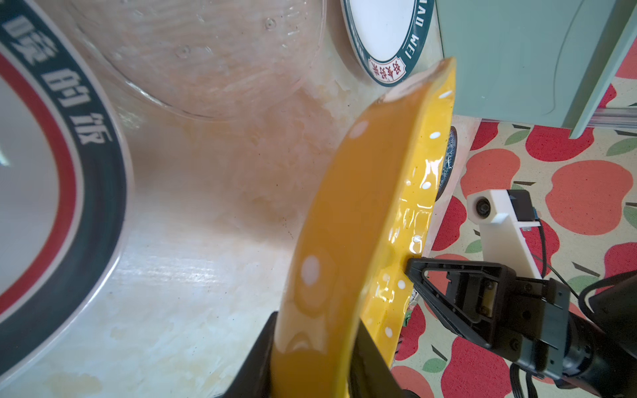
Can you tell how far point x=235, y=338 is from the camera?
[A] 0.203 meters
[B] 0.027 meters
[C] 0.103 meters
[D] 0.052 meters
A
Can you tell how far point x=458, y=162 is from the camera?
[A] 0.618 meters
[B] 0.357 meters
A
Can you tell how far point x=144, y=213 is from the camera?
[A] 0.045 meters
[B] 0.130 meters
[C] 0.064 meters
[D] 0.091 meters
B
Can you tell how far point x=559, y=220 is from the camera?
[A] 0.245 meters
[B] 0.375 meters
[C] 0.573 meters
C
